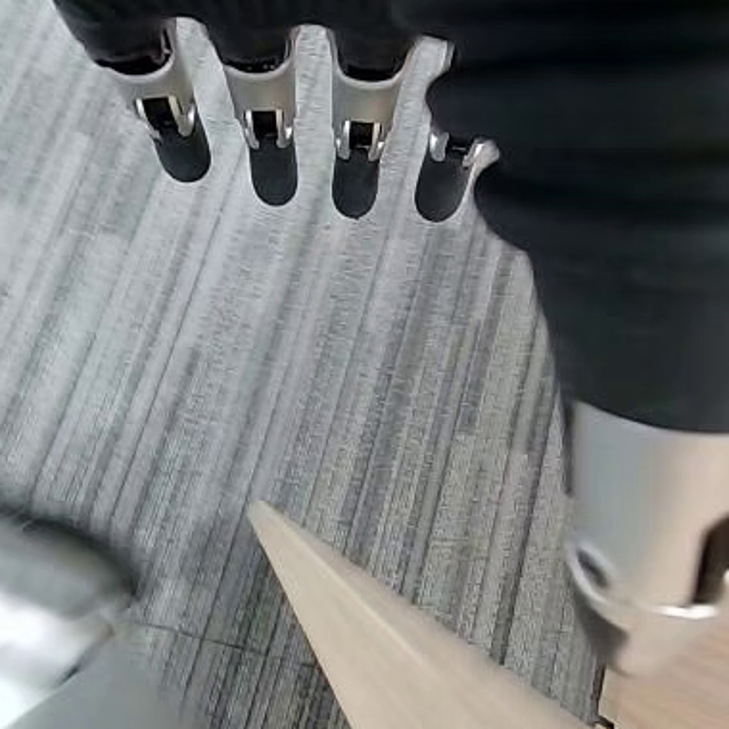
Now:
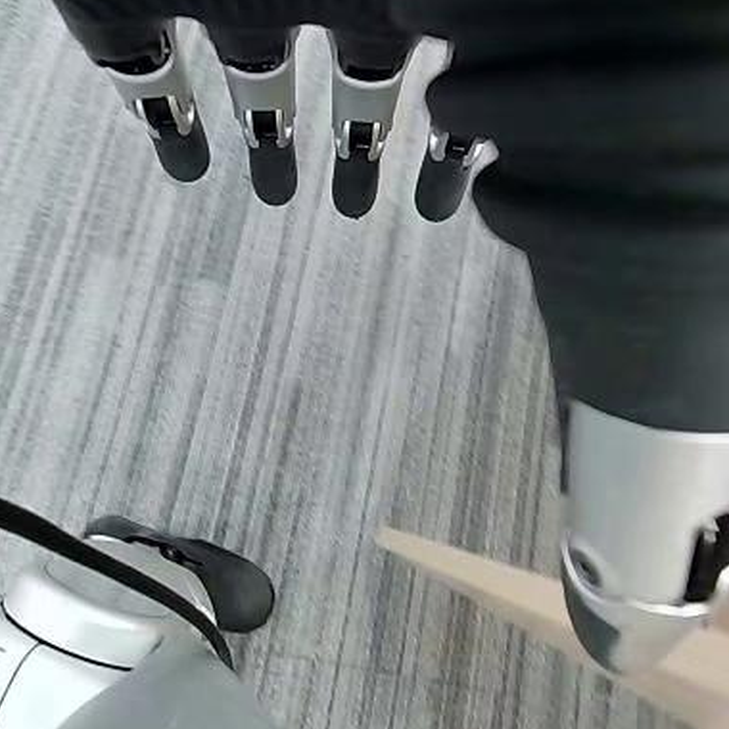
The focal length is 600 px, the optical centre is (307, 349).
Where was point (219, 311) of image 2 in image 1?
[119, 267]
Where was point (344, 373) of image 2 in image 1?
[244, 340]
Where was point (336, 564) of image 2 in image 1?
[214, 537]
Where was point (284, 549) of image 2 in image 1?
[160, 516]
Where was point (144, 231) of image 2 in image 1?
[48, 180]
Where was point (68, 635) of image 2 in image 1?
moved
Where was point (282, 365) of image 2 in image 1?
[179, 327]
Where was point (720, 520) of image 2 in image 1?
on the gripper
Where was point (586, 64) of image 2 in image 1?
on the gripper
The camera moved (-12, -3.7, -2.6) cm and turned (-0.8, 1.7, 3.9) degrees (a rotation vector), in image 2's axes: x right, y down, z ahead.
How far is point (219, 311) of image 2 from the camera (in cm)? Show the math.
Match in image 1: (119, 267)
Lens distortion: small
With the camera's turn undone = (119, 267) rotated by (0.8, -1.7, -3.9) degrees = (93, 271)
Disparity in x = 93 − 219 = -126 px
Pixels from centre = 93 − 307 = -214 px
Depth = (focal length × move right − pixels from centre × move ahead) / disparity = (600 × (-12) − (-214) × (-2.6)) / (-126) = (-7200 − 556.4) / (-126) = -7756.4 / (-126) = 61.6 cm
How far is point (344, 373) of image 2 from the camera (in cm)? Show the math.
Match in image 1: (244, 340)
Lens distortion: small
With the camera's turn undone = (244, 340) rotated by (0.8, -1.7, -3.9) degrees = (225, 337)
Disparity in x = 225 − 344 = -119 px
Pixels from centre = 225 − 307 = -82 px
Depth = (focal length × move right − pixels from centre × move ahead) / disparity = (600 × (-12) − (-82) × (-2.6)) / (-119) = (-7200 − 213.2) / (-119) = -7413.2 / (-119) = 62.3 cm
